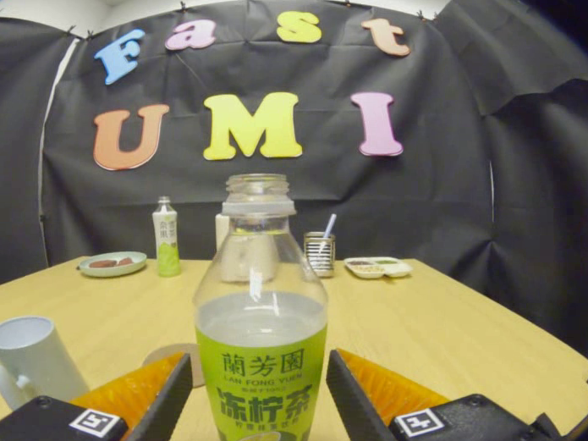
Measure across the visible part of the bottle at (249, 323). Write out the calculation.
Physical span ≈ 6.0 cm
Edges: (195, 323), (326, 323)
Span in pixels = 326 - 195 = 131 px
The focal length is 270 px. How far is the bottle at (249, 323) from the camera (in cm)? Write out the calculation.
Depth = focal length × physical span / span in pixels = 270 × 6.0 / 131 = 12.4 cm
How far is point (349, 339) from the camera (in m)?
0.320
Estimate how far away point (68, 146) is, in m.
0.835
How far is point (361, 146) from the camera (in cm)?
77.7
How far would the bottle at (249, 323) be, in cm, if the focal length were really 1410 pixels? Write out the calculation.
Depth = focal length × physical span / span in pixels = 1410 × 6.0 / 131 = 64.6 cm
